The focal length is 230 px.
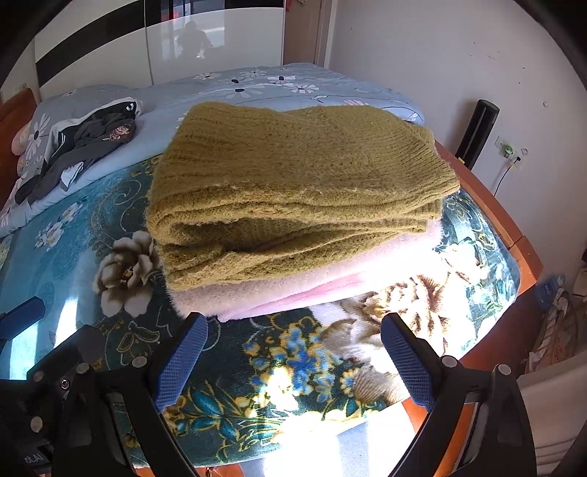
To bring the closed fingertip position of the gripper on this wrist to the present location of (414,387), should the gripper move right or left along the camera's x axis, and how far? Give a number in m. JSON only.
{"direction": "right", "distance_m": 0.050}

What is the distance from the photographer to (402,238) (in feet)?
0.730

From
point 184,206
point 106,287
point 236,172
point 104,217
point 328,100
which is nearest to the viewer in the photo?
point 184,206

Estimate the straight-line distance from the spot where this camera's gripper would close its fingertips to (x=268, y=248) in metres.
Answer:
0.048

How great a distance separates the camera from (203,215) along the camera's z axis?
4.51 inches

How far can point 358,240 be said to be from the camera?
0.189 metres

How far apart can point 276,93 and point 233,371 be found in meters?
0.770

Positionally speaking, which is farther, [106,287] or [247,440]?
[106,287]

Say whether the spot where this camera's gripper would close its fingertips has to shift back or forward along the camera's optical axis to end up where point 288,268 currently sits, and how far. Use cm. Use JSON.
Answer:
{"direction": "forward", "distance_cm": 4.9}

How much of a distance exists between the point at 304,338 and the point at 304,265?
4.55 inches

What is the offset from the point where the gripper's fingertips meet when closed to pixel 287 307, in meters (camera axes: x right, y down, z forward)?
(-0.008, 0.028, 0.132)

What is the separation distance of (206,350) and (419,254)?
0.931 ft

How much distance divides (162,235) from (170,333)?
185 mm

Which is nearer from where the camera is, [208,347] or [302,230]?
[302,230]

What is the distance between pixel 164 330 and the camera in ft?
0.797

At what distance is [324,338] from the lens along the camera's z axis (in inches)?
9.99

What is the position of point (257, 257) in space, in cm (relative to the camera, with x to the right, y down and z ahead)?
(-2.2, 0.3, 14.3)

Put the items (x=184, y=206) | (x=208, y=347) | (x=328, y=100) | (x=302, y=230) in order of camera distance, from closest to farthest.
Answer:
(x=184, y=206), (x=302, y=230), (x=208, y=347), (x=328, y=100)

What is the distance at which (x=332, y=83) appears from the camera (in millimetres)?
754

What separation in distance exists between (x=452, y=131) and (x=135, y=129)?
6.439 ft

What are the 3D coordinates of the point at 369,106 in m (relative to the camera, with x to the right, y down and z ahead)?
(0.097, -0.185, 0.230)

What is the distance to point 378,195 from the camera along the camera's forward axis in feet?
0.498

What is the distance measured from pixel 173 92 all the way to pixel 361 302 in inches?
48.24

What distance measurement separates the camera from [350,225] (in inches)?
6.77

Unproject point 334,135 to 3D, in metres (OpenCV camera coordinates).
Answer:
(0.041, -0.117, 0.200)

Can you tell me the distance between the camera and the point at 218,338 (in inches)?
9.70
